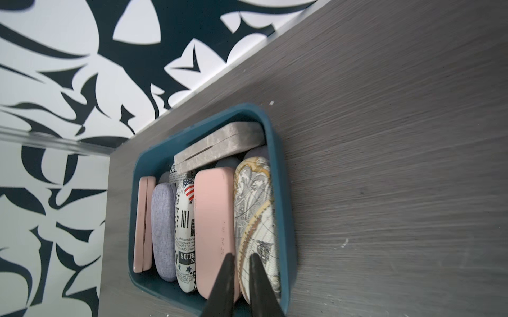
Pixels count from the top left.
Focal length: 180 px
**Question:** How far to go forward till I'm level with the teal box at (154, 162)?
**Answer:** About 294 millimetres.

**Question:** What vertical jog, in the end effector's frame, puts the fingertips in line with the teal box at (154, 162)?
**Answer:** Down by 96 millimetres.

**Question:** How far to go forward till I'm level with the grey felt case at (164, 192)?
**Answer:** About 195 millimetres.

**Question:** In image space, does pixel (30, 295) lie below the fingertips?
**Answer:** Yes.

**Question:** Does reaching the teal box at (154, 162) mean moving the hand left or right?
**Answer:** Left.

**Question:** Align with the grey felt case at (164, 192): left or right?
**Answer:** Left.

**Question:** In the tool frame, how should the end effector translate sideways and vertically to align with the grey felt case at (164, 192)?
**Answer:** Left by 144 millimetres, down by 100 millimetres.

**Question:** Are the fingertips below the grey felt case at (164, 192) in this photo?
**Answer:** Yes.

